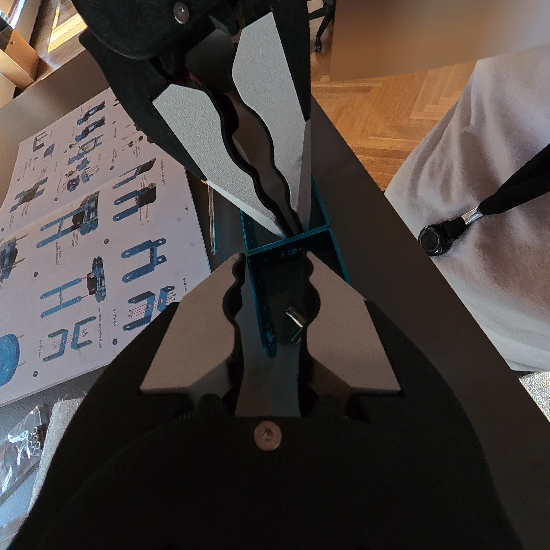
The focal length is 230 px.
The distance between the lens and the point at (386,144) is one hundred forty-eight centimetres.
Taking depth into account, the point at (267,41) and the point at (548,482) are twenty-two centimetres apart.
The point at (386,144) and the point at (75,44) sit about five hundred forty-four centimetres from each other.
Measured from the camera, the point at (267,41) is ten centimetres away.
Measured from the camera, the point at (548,482) is ten centimetres away.
In camera coordinates, the point at (75,44) has a depth of three hundred seventy-seven centimetres.
The estimated depth of the point at (75,53) from the camera is three hundred sixty-nine centimetres.
The point at (508,226) has a depth from the camera of seventeen centimetres.
